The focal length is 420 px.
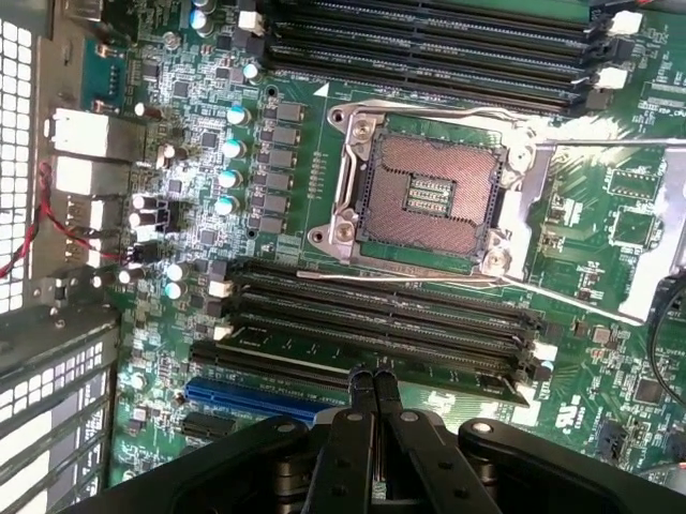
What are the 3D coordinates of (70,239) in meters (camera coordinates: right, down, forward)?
(-0.127, -0.011, 0.196)

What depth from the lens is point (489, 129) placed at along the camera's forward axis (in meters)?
0.186

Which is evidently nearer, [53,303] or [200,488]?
[200,488]

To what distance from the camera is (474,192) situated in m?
0.189

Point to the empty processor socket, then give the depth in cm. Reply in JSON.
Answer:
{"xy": [430, 193], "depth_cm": 19.2}

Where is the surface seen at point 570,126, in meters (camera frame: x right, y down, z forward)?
(0.099, -0.058, 0.181)

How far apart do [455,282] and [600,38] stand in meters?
0.116

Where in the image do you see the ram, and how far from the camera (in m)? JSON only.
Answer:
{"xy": [364, 356], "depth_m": 0.204}

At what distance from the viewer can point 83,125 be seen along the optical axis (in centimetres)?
17.3

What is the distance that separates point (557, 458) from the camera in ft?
0.281

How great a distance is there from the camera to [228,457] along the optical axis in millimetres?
86

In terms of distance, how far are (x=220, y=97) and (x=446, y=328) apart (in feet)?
0.494

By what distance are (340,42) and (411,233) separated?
3.54 inches

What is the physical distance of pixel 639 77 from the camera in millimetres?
175

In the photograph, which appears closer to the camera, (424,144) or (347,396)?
(424,144)

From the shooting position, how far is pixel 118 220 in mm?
207

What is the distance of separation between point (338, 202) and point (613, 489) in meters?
0.146

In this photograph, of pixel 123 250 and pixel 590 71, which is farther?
pixel 123 250

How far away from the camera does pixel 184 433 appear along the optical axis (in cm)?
21.5
